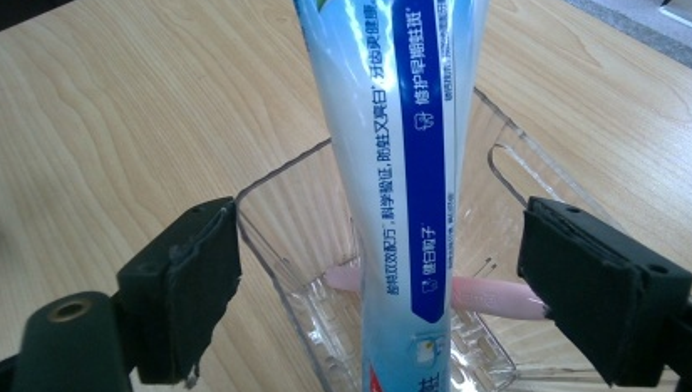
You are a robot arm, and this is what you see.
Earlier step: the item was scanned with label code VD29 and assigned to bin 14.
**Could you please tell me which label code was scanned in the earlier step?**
The label code scanned was VD29.

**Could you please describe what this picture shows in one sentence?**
A blue-and-white tube with Chinese writing stands between two black gripper fingers, in front of a clear plastic container with a pink object in it, on a light wood-grain table.

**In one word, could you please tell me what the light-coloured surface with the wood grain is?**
Table

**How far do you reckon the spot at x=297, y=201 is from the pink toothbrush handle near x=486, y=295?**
7.4cm

